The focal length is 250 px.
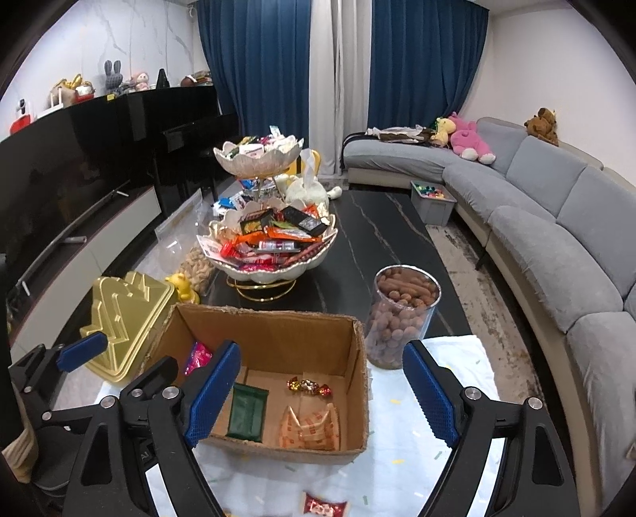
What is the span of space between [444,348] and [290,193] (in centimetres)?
57.9

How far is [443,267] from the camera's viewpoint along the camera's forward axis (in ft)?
1.88

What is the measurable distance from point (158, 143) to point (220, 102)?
1.30 m

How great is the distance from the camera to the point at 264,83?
1796mm

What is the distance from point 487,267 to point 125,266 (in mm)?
2166

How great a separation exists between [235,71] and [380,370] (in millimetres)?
2732

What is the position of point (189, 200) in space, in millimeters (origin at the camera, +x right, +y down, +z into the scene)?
(-312, -172, 495)

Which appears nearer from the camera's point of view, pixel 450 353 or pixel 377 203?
pixel 450 353

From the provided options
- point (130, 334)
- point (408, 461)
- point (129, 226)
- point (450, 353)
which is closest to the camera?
point (408, 461)

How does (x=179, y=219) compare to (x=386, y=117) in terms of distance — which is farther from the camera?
(x=386, y=117)

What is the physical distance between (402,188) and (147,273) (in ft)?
6.06

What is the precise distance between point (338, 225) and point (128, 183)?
158.2cm

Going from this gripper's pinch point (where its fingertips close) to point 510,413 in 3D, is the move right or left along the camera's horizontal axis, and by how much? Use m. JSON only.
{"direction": "right", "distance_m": 0.066}

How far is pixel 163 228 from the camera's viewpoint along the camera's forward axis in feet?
1.37

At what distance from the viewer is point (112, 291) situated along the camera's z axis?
26.1cm

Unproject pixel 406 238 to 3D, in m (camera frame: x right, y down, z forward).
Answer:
(0.245, -0.103, 0.678)

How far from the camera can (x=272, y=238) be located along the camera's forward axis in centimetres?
44.2

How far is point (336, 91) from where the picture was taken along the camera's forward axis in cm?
186.6

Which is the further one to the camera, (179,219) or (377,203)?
(377,203)

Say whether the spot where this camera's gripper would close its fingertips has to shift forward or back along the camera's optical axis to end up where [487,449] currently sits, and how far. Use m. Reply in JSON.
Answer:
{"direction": "back", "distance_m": 0.084}

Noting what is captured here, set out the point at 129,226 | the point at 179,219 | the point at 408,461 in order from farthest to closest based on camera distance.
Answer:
the point at 129,226 > the point at 179,219 > the point at 408,461

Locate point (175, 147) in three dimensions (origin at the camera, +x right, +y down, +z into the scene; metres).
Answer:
(-0.952, -0.821, 1.232)

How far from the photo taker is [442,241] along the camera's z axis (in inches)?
55.46

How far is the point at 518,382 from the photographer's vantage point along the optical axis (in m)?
0.66

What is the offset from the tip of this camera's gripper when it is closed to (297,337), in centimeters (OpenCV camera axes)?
(-3.1, 4.1, 15.9)

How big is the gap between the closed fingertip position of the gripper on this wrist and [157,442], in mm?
97

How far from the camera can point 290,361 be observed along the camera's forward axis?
1.078 feet
